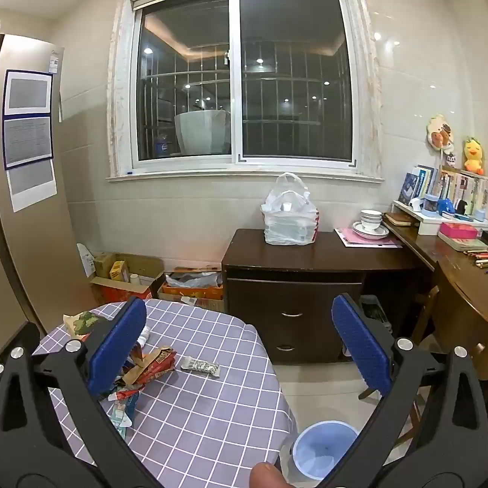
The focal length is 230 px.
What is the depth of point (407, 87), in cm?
83.4
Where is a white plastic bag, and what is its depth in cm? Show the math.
Location: (291, 216)
Edge pixels: (261, 208), (317, 208)
Apparent size = 317 - 261 = 56 px
Real size ~ 25.3 cm
Distance = focal length * real size / apparent size = 230 * 25.3 / 56 = 103.9 cm
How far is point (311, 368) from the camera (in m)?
1.06
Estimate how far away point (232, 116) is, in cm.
117.0
